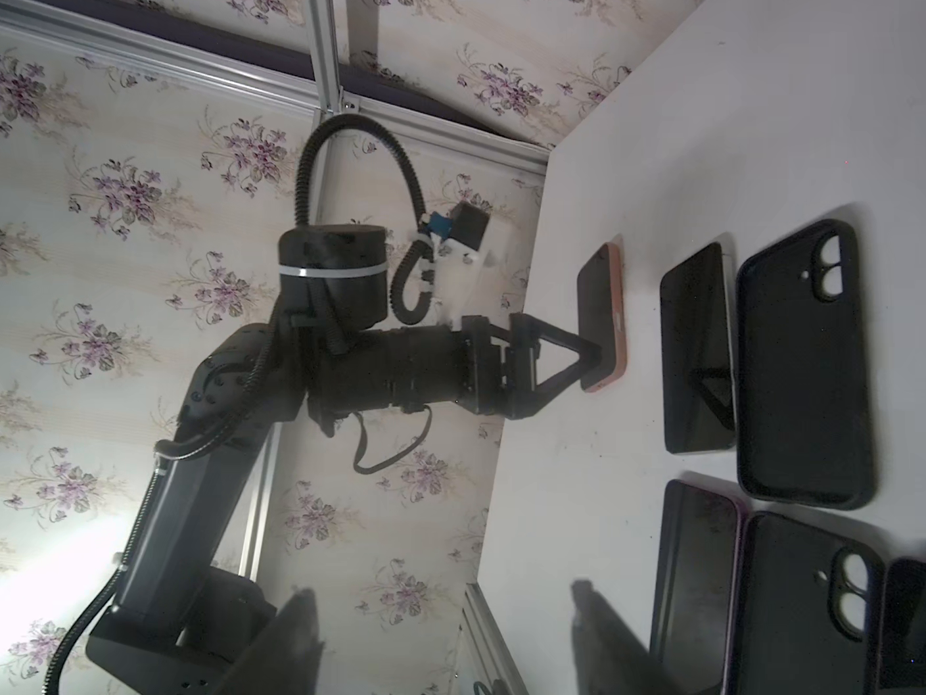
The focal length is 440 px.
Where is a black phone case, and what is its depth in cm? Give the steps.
Position in the image: (806, 438)
Edge pixels: (795, 233), (807, 503)
Size in pixels = √((807 - 795)² + (503 - 233)²) = 270 px
True size ≈ 15.3 cm
Distance from the camera = focal length · true size / size in pixels = 440 · 15.3 / 270 = 24.9 cm
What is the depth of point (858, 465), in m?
0.222
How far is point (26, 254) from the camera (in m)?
0.689
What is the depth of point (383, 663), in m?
0.809
